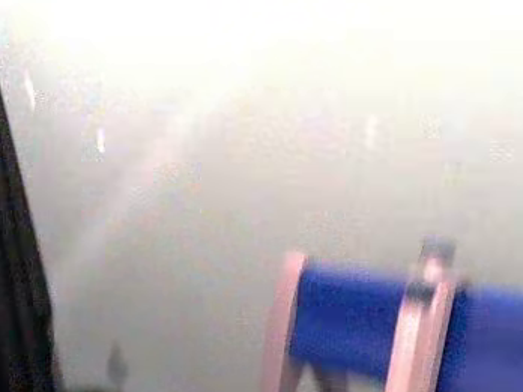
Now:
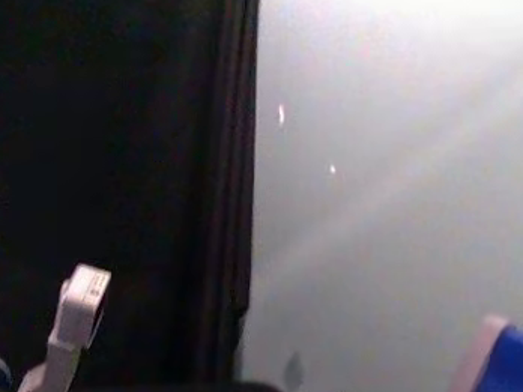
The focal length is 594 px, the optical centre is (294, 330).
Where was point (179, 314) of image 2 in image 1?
out of view
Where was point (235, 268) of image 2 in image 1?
[24, 268]
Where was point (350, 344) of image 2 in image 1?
[167, 321]
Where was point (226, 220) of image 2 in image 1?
out of view
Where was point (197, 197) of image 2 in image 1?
out of view
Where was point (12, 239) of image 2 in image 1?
out of view
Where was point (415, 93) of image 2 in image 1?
[165, 35]
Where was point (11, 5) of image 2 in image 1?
out of view
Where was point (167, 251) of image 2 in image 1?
out of view
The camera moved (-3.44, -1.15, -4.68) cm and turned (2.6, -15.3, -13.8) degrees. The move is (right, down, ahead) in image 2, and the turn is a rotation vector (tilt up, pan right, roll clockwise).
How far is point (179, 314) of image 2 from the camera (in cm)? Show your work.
In image 1: out of view, so can't triangulate
Estimated depth ≈ 112.0 cm
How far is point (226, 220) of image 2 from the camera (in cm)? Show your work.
In image 1: out of view, so can't triangulate
Estimated depth ≈ 109.6 cm
